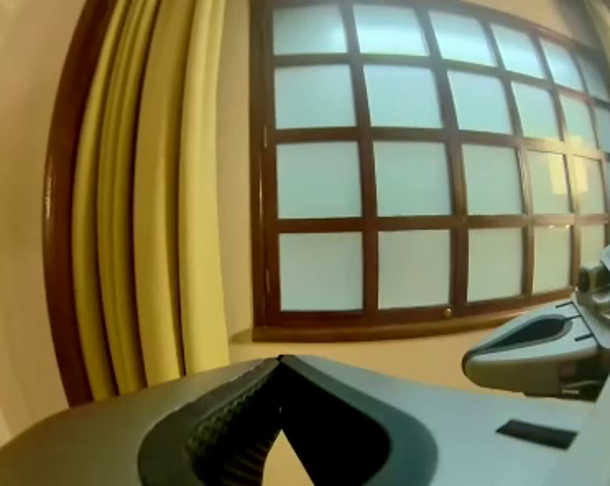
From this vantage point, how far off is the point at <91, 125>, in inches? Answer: It's roughly 15.6 in from the lens.
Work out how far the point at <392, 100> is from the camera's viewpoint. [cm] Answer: I'd say 65.7 cm.
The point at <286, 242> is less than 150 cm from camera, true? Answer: Yes.
